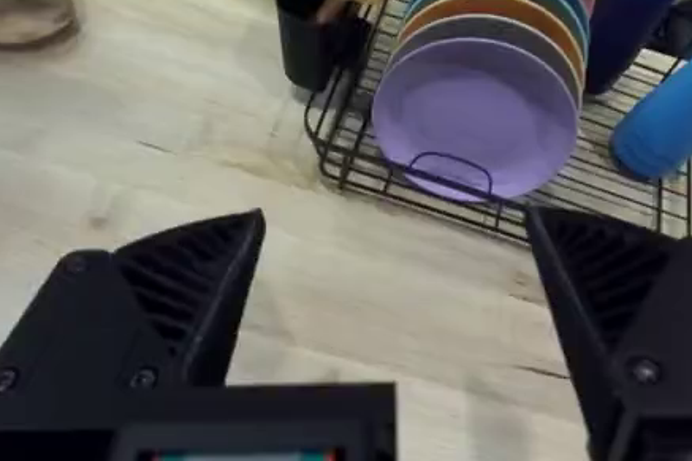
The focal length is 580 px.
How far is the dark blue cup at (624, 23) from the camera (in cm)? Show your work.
Real size ≈ 6.2 cm
Edges: (596, 5), (648, 40)
Size in pixels = √((648 - 596)² + (40 - 5)²) = 63 px
Depth = focal length · real size / size in pixels = 580 · 6.2 / 63 = 57.1 cm
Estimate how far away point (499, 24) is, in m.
0.446
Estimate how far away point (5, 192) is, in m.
0.494
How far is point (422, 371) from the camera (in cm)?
47.8
